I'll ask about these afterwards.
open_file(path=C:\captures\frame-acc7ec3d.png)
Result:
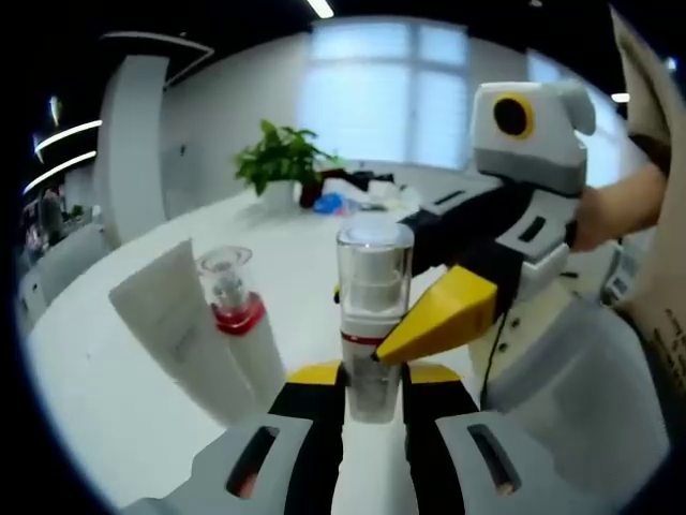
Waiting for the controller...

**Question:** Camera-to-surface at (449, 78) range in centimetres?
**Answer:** 152.4 centimetres

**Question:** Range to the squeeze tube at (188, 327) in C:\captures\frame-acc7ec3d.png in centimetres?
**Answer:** 9.1 centimetres

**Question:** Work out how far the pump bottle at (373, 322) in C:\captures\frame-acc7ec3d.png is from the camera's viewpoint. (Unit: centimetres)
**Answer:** 8.5 centimetres

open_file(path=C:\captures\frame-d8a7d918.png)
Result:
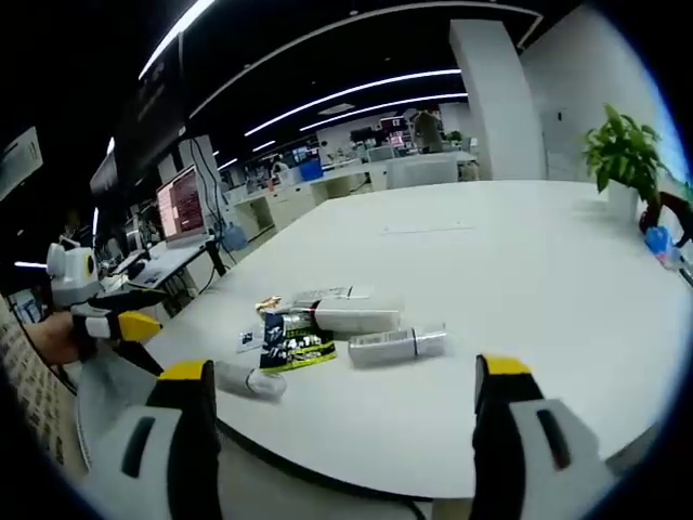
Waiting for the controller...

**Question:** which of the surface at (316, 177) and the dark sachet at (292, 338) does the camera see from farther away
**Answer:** The surface at (316, 177)

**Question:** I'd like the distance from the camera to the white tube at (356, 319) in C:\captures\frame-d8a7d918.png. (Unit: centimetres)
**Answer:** 30.3 centimetres

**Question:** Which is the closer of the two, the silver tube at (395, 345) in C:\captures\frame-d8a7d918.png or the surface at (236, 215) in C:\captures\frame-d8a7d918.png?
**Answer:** The silver tube at (395, 345) in C:\captures\frame-d8a7d918.png

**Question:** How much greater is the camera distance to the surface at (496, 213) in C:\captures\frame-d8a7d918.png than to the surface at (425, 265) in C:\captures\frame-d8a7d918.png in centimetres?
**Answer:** 12.6 centimetres

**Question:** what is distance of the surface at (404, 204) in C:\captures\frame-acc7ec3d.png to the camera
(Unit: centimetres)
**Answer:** 100.2 centimetres

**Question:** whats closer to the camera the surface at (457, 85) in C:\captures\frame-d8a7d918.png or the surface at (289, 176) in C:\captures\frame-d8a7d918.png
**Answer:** The surface at (289, 176) in C:\captures\frame-d8a7d918.png

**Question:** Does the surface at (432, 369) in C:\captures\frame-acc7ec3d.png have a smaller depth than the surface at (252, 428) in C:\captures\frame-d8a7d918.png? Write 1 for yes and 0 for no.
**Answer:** 1

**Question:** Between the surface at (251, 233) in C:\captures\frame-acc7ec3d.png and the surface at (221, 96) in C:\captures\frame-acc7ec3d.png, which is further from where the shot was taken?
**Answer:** The surface at (221, 96) in C:\captures\frame-acc7ec3d.png

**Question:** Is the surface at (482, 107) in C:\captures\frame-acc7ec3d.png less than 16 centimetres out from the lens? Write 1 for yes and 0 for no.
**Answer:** 1

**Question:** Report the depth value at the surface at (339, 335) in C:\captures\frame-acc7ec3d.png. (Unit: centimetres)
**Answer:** 29.7 centimetres

